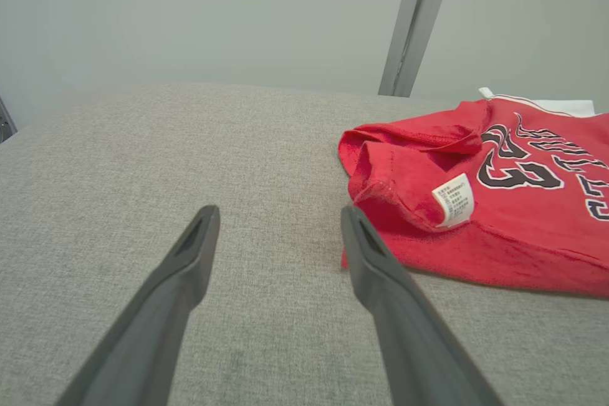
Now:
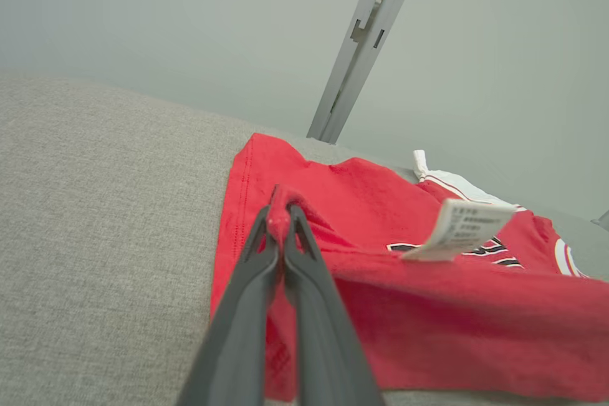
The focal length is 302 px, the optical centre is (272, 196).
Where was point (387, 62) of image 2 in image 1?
[453, 5]
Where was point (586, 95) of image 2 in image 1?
out of view
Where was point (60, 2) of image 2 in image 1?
[143, 23]
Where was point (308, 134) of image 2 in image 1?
[378, 97]
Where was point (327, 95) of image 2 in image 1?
[393, 53]
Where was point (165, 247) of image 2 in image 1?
[282, 186]
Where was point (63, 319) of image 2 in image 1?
[224, 236]
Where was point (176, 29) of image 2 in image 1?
[241, 23]
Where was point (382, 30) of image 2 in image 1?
out of view
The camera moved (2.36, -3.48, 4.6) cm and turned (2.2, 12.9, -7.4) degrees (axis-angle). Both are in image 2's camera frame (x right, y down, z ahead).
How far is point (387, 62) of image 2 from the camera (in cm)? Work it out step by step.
Match in image 1: (453, 5)
Lens distortion: small
With the camera's turn undone = (453, 5) rotated by (-2.2, -12.9, 7.4) degrees = (387, 57)
Shift in y = 57 - 62 = -5 px, too small to triangulate
Estimated depth ≈ 63.8 cm
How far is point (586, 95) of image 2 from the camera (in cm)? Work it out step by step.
Match in image 1: out of view, so can't triangulate
Estimated depth ≈ 68.9 cm
